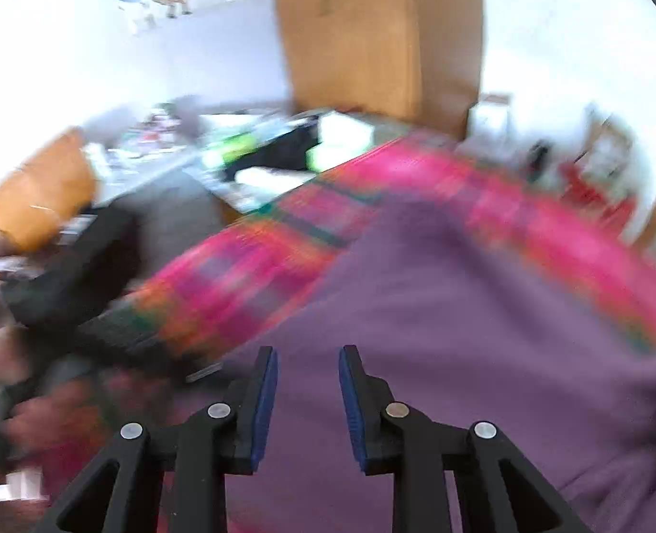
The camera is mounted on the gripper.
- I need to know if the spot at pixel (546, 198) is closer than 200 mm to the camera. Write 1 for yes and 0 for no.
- 0
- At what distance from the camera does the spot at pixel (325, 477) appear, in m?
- 0.143 m.
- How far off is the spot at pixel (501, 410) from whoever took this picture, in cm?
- I'd say 15.1 cm.
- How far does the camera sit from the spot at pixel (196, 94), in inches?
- About 43.8 in.
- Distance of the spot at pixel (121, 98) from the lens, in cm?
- Approximately 89.1 cm.
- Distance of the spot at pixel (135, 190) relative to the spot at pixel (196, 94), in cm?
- My estimate is 65.0 cm.
